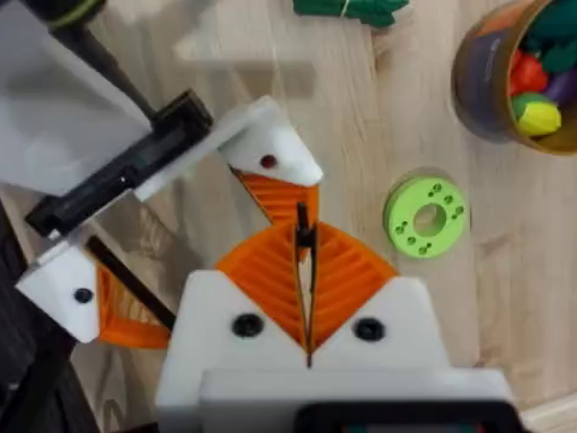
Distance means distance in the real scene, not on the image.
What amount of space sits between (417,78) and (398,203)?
0.412 feet

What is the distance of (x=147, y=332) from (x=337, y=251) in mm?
159

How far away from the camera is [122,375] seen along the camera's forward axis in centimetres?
46.8

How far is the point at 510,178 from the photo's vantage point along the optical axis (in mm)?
485

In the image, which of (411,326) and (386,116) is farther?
(386,116)

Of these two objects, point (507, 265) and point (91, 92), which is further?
point (507, 265)

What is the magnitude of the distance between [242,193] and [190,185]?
5.0 centimetres

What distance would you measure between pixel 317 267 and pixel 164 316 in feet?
0.47

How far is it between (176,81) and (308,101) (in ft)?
0.40

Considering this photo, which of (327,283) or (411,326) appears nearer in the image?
(411,326)

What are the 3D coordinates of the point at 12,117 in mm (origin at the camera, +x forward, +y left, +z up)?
(151, 93, 34)

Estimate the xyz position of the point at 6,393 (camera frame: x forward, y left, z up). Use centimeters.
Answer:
(140.3, 88.0, -55.5)

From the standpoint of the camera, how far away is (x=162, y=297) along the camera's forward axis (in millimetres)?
450

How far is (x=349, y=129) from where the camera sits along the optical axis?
1.422 ft

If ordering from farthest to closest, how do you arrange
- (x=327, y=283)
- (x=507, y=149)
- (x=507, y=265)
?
1. (x=507, y=265)
2. (x=507, y=149)
3. (x=327, y=283)

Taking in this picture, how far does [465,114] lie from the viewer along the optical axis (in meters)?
0.45

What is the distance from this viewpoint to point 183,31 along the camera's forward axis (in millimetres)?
380

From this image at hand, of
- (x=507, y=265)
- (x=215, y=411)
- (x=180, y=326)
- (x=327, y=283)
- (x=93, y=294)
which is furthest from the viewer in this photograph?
(x=507, y=265)

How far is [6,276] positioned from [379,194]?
4.080 ft

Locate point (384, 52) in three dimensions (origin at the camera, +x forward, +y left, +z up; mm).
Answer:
(417, -92, 158)

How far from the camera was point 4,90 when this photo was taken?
0.14 metres

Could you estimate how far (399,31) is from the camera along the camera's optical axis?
0.41 m

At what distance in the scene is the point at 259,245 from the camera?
0.18 m
